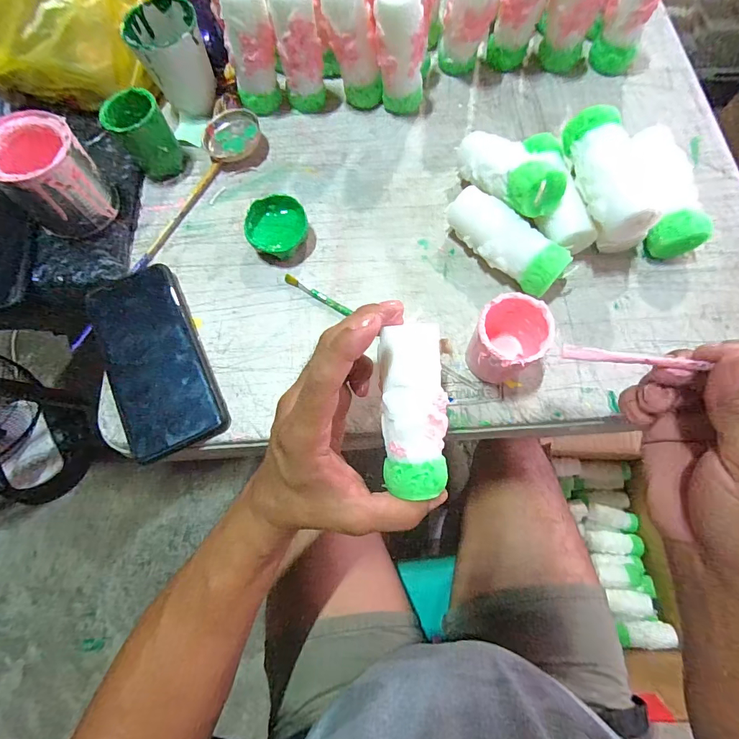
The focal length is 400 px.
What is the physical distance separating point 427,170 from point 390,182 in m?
0.04

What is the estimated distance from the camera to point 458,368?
0.33 meters

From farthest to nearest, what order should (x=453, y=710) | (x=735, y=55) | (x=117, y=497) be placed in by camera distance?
(x=735, y=55) > (x=117, y=497) > (x=453, y=710)

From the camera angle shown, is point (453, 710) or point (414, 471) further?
point (453, 710)

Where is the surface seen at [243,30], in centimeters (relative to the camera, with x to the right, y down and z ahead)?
(-11.1, -29.8, 35.6)

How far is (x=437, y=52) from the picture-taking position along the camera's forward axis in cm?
43.9

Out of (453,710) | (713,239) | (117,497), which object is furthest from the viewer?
(117,497)

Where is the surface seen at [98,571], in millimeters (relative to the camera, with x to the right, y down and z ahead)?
(-671, 501, 1001)

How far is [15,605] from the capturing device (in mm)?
994

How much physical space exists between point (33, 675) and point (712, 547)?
1361mm

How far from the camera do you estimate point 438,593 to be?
22.51 inches

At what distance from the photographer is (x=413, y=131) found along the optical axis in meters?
0.41

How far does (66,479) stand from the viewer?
104.8 centimetres

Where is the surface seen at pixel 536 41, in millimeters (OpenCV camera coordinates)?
(180, -353, 435)

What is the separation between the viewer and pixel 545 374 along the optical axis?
32.9 centimetres

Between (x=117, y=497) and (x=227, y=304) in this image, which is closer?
(x=227, y=304)

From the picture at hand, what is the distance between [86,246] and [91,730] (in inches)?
15.07

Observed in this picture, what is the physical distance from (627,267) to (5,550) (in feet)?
4.71

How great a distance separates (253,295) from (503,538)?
0.42m

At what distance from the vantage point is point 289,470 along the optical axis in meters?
0.25

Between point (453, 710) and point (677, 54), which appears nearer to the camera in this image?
point (453, 710)

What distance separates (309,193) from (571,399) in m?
0.30

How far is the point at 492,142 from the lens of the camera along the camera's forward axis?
1.157 feet
